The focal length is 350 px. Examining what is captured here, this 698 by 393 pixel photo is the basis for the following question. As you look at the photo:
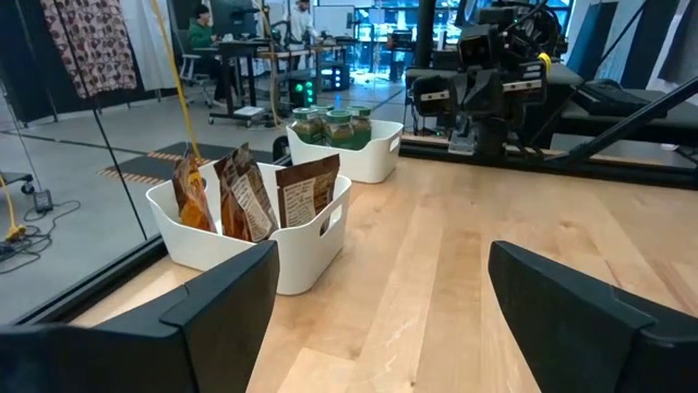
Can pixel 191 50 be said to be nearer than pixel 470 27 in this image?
No

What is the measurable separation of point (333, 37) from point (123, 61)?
122.22 inches

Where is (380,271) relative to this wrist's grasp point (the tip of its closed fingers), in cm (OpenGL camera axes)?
(2.1, -5.8, -27.8)

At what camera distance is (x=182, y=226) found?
354 mm

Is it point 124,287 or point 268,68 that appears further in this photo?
point 268,68

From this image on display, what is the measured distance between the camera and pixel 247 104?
510.1 cm

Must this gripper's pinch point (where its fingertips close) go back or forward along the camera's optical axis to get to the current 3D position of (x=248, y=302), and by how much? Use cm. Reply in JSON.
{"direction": "back", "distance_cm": 2.7}

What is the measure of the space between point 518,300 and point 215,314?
0.073 meters

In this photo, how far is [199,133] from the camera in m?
4.135

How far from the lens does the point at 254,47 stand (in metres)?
4.321

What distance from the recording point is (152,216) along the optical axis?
7.459ft

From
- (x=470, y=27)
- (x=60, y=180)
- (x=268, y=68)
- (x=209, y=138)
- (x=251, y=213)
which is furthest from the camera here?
(x=268, y=68)

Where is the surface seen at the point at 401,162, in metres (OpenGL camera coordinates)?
(0.103, 0.079, -0.727)

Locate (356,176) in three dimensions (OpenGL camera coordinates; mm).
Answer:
(8, 44, -634)

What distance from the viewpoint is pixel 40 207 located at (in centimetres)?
234.4

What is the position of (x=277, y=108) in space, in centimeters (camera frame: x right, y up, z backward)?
(-104.0, 129.2, -496.4)

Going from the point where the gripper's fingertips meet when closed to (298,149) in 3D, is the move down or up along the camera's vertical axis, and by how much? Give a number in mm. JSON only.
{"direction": "up", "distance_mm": 115}

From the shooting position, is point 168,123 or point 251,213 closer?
point 251,213

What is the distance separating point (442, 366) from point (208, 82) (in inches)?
221.93

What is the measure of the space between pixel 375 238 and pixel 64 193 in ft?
9.983

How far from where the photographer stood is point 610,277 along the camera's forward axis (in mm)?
382

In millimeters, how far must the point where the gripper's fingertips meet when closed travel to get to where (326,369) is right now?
198

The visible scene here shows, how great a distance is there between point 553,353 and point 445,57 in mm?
1090

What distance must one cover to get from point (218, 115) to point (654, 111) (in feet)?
15.605

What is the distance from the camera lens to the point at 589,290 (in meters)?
0.071

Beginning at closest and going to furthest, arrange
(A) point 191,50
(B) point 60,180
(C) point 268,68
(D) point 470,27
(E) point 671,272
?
1. (E) point 671,272
2. (D) point 470,27
3. (B) point 60,180
4. (A) point 191,50
5. (C) point 268,68

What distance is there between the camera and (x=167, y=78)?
5.905m
